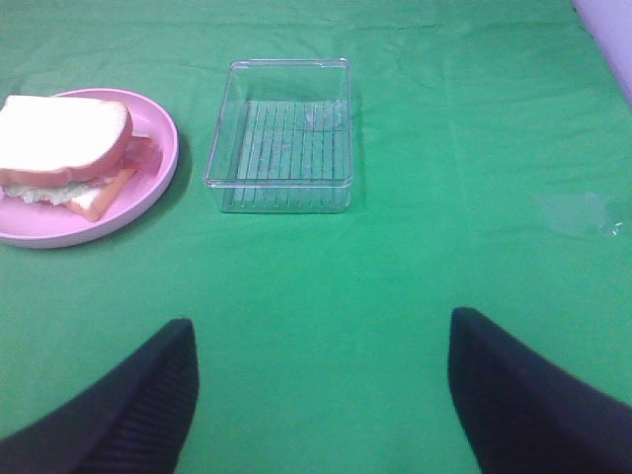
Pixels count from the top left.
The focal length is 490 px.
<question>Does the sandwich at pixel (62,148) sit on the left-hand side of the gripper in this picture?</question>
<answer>yep</answer>
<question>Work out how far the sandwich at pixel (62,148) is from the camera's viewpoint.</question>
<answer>about 447 mm</answer>
